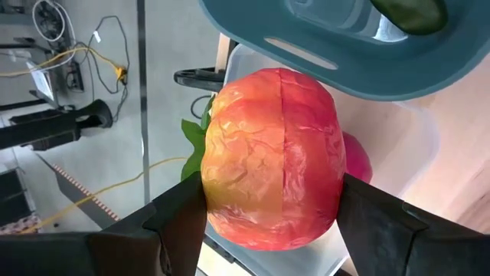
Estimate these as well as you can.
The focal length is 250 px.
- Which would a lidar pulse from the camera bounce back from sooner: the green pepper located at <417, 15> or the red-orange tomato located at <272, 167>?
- the red-orange tomato
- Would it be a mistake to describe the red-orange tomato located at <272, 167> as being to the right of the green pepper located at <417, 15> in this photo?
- yes
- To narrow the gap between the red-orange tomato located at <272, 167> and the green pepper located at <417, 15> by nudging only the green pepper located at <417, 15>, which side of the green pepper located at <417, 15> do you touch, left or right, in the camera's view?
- right
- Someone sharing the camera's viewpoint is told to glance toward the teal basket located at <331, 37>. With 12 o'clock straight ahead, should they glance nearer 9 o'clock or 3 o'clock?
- 3 o'clock
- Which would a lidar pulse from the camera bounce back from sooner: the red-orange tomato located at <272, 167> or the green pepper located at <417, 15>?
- the red-orange tomato
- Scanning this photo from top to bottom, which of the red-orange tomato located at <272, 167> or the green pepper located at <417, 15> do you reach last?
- the red-orange tomato
